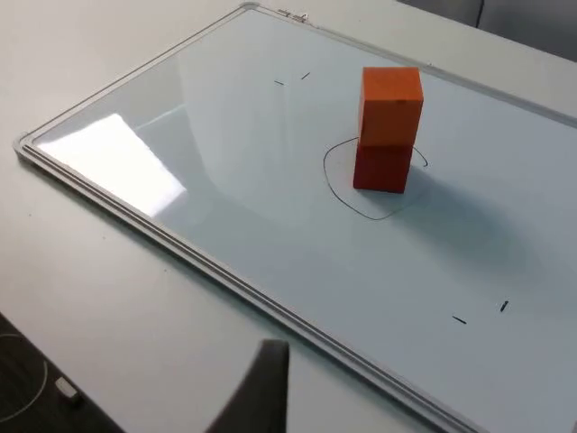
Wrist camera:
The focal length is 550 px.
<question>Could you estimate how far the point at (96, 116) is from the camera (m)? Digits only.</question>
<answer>0.616</answer>
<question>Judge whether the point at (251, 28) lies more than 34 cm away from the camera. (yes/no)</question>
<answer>Yes.</answer>
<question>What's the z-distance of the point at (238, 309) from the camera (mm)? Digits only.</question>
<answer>450</answer>
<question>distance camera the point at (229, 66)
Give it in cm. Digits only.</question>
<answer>68.1</answer>
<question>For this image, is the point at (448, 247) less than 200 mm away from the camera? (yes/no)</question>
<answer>No.</answer>
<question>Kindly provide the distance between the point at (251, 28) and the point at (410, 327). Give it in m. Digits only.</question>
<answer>0.489</answer>
